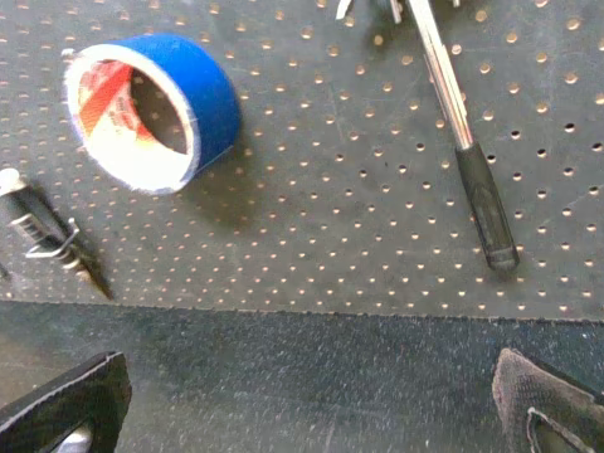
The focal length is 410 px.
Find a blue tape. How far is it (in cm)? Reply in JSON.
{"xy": [195, 102], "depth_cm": 23.1}
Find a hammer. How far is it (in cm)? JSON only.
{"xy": [463, 139], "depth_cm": 22.7}
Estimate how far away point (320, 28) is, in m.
0.228
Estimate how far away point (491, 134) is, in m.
0.230
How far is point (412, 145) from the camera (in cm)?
24.9
